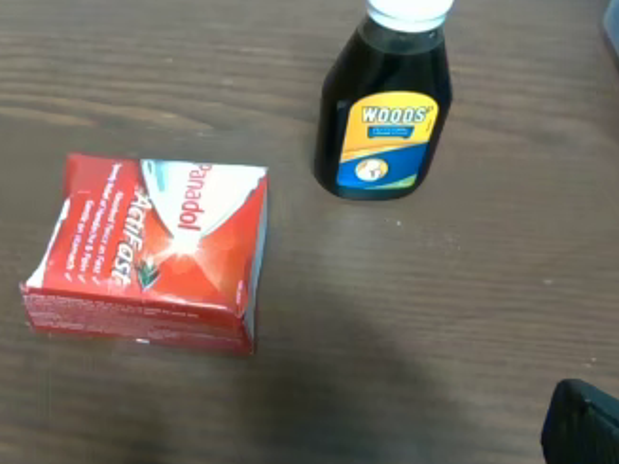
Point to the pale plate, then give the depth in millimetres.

Not in the image.

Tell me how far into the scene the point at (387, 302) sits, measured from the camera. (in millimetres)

256

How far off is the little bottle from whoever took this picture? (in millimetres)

232

